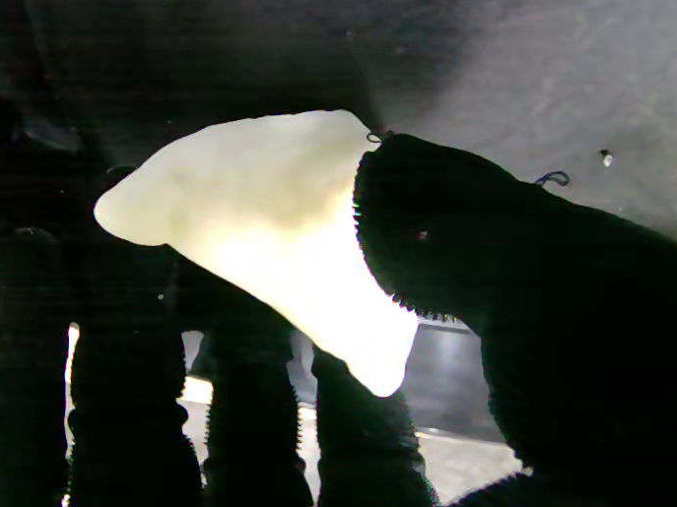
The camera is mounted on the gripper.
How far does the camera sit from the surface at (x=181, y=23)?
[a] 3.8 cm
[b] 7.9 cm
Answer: b
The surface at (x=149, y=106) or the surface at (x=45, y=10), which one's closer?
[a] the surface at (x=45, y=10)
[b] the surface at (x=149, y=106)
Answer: a
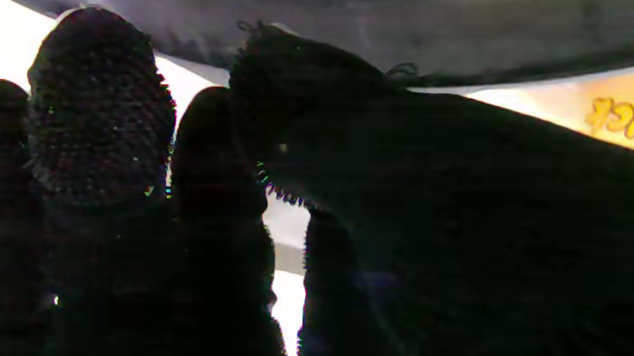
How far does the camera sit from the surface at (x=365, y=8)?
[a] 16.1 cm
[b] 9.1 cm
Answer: a
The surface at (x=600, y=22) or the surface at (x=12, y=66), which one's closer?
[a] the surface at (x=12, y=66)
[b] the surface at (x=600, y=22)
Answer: b
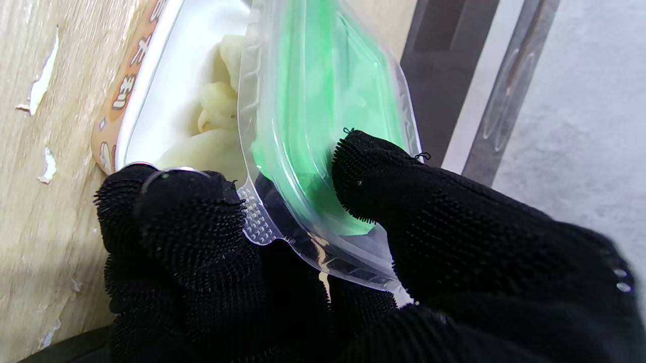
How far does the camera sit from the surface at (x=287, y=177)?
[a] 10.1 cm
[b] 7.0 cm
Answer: a
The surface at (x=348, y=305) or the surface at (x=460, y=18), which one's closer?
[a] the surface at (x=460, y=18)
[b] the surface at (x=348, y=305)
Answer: b
